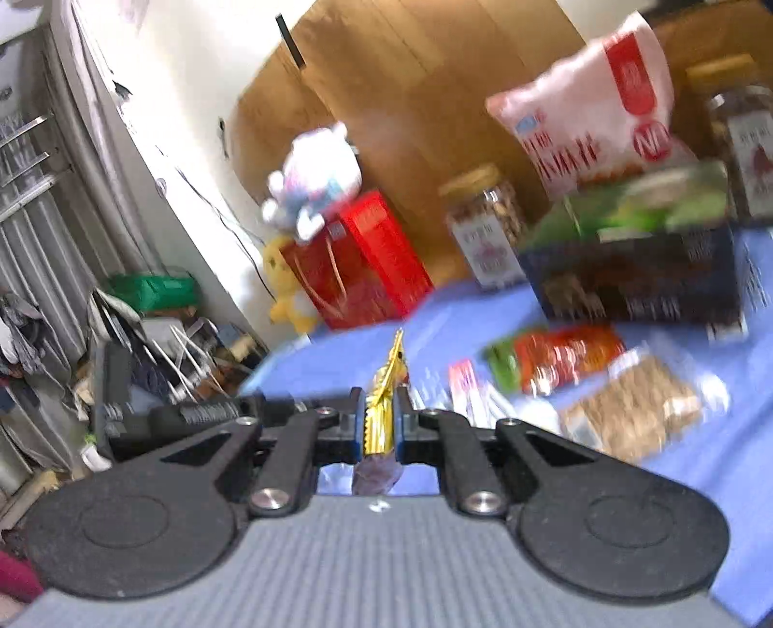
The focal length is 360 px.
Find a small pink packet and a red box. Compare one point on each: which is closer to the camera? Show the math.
Small pink packet: pixel (594, 121), depth ≈ 28.5 cm
Red box: pixel (361, 271), depth ≈ 56.1 cm
Depths: 28.5 < 56.1
Closer to the camera: small pink packet
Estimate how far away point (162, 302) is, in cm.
89.3
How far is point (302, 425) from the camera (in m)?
0.090
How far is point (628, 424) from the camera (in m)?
0.167
